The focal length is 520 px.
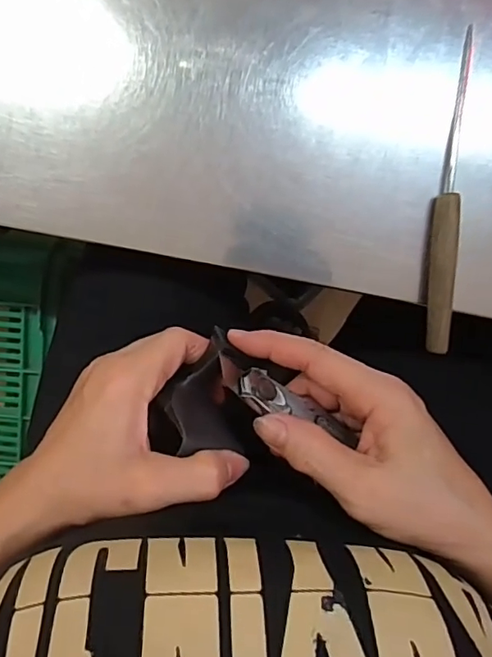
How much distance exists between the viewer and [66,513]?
25.6cm

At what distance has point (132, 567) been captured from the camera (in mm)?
210

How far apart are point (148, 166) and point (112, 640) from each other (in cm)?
27.0

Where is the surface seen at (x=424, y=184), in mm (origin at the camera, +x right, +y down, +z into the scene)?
(115, -93, 342)

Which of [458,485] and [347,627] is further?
[458,485]

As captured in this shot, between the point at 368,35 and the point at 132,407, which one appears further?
the point at 368,35

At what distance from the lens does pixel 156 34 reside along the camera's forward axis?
1.060 ft

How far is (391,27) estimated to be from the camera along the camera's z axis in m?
0.33

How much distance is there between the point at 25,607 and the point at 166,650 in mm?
57

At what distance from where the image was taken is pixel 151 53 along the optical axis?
1.065ft

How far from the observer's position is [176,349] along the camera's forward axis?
28.4 cm

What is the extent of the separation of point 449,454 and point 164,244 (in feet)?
0.72

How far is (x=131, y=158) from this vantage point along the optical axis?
0.34 m

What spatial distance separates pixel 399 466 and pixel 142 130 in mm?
254

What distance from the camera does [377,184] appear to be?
0.34 meters

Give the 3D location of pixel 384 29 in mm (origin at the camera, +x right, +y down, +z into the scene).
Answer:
(86, -187, 327)

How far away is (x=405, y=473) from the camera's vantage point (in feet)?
0.81

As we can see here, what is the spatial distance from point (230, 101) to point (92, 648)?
0.30 metres

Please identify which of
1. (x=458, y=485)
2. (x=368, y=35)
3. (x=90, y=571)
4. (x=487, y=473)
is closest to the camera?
(x=90, y=571)

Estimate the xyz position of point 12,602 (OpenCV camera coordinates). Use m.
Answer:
(-0.091, 0.107, 0.201)

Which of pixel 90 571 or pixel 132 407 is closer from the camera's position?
pixel 90 571

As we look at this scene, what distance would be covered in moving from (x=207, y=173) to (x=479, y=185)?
175 millimetres

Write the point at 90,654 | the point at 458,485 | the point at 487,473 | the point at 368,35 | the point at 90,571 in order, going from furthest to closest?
the point at 487,473, the point at 368,35, the point at 458,485, the point at 90,571, the point at 90,654
